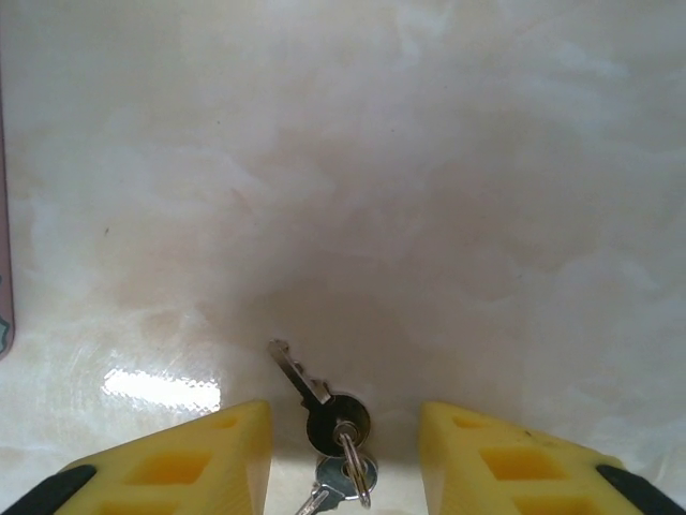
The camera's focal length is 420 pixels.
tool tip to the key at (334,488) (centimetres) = 2
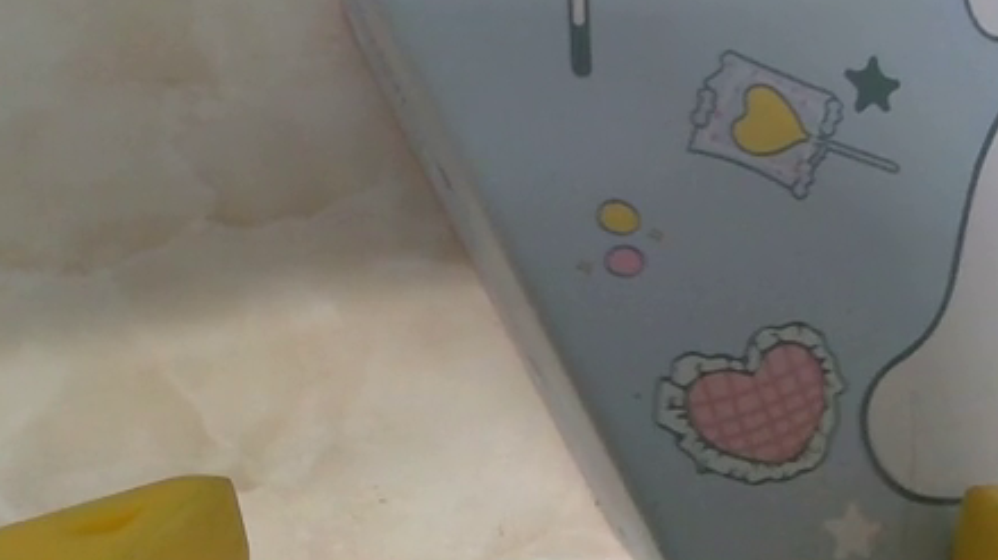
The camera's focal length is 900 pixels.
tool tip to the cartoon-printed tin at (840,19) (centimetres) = 6
